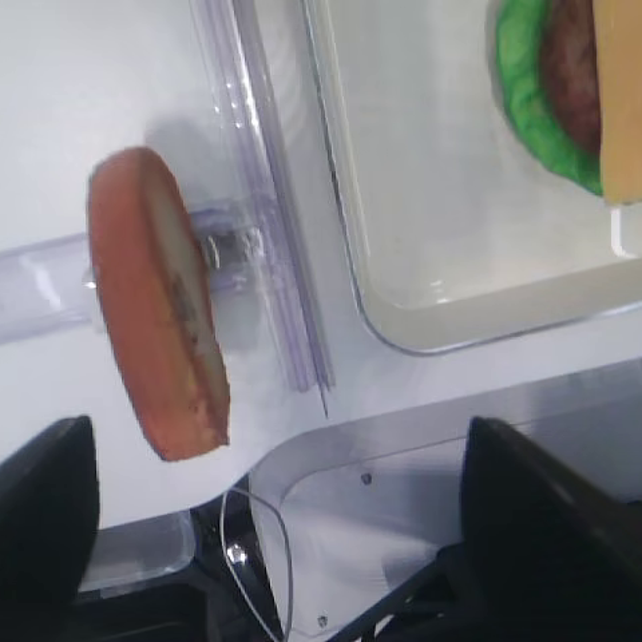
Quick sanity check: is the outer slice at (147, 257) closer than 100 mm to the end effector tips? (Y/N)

Y.

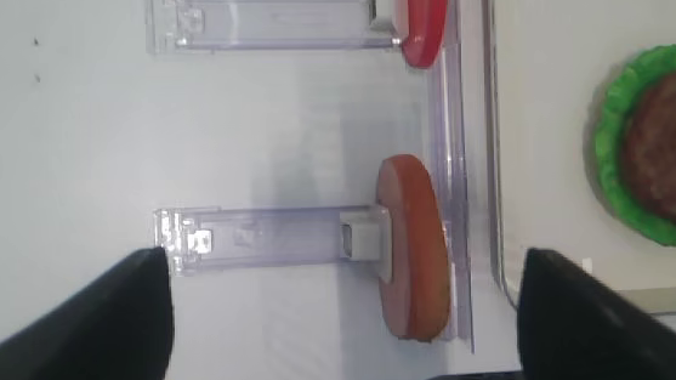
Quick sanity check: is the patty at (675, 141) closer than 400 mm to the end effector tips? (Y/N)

Y.

